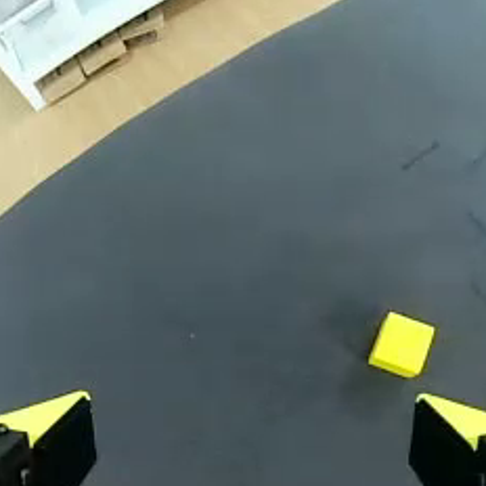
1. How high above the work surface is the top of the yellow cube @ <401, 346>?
29 mm
